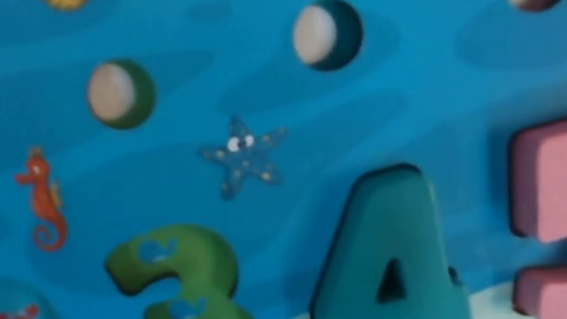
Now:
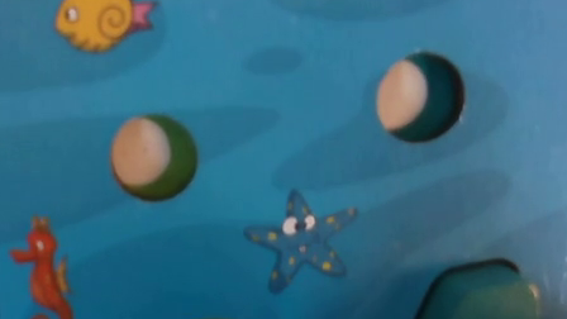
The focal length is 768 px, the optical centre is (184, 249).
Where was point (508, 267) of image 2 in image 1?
[411, 169]
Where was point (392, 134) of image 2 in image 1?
[309, 65]
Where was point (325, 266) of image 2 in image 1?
[265, 176]
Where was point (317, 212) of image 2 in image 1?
[254, 132]
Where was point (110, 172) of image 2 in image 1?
[88, 108]
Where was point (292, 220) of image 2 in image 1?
[235, 140]
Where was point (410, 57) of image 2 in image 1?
[317, 2]
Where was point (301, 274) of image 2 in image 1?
[246, 183]
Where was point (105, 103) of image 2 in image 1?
[80, 52]
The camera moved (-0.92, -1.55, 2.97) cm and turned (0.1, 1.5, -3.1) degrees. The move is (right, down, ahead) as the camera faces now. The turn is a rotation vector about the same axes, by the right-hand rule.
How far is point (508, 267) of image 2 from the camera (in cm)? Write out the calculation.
Same point in image 1: (411, 169)
Lens distortion: small
Corrected for the turn = (411, 169) rotated by (-0.1, -1.5, 3.1) degrees = (393, 183)
Disparity in x = 393 - 508 = -115 px
Pixels from centre = 393 - 184 = 209 px
Depth = (focal length · move right - pixels from centre · move ahead) / disparity = (768 · (-0.92) - 209 · 2.97) / (-115) = (-706.56 - 620.73) / (-115) = -1327.29 / (-115) = 11.5 cm
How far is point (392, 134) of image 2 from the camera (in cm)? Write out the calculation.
Same point in image 1: (309, 65)
Lens distortion: small
Corrected for the turn = (309, 65) rotated by (-0.1, -1.5, 3.1) degrees = (298, 74)
Disparity in x = 298 - 392 = -94 px
Pixels from centre = 298 - 184 = 114 px
Depth = (focal length · move right - pixels from centre · move ahead) / disparity = (768 · (-0.92) - 114 · 2.97) / (-94) = (-706.56 - 338.58) / (-94) = -1045.14 / (-94) = 11.1 cm
